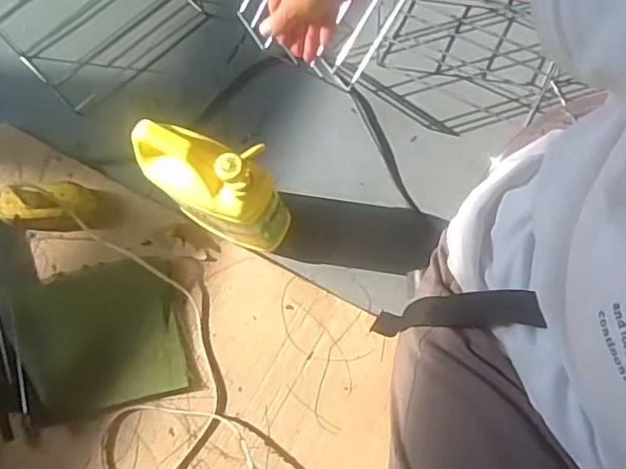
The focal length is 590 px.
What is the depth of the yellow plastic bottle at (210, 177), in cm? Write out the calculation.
Edge pixels: (135, 125), (280, 245)
Real size: about 22.5 cm
Size in the image = sqrt((280 - 135)^2 + (245 - 125)^2) = 188 px
Distance = focal length * real size / size in the image = 590 * 22.5 / 188 = 70.6 cm
